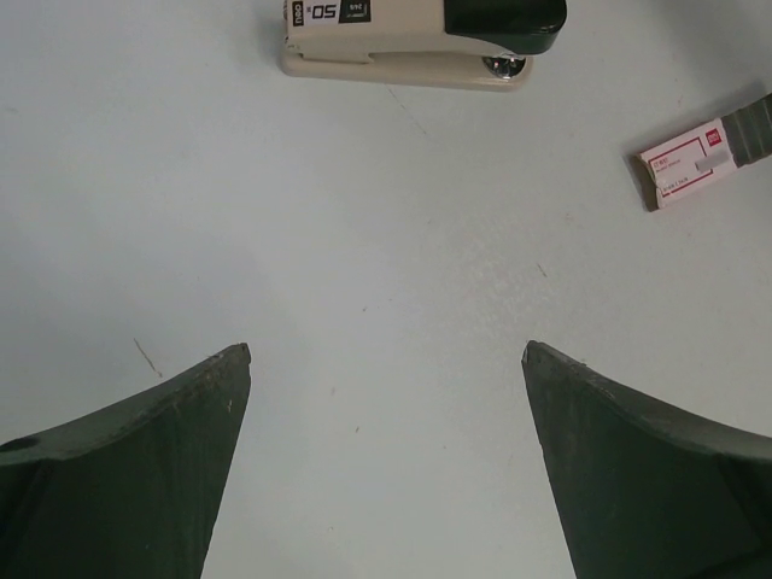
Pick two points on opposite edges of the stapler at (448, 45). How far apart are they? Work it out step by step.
Real size ≈ 14.2 cm
Edges: (284, 45), (550, 45)
Size in the image = 550 − 284 = 266 px
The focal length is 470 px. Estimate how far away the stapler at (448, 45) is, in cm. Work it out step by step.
Depth = focal length × real size ÷ size in the image = 470 × 14.2 ÷ 266 = 25.1 cm
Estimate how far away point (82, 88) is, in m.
0.247
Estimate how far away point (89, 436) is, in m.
0.078
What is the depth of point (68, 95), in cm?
24.6
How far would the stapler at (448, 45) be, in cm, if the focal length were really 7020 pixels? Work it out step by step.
Depth = focal length × real size ÷ size in the image = 7020 × 14.2 ÷ 266 = 374.8 cm
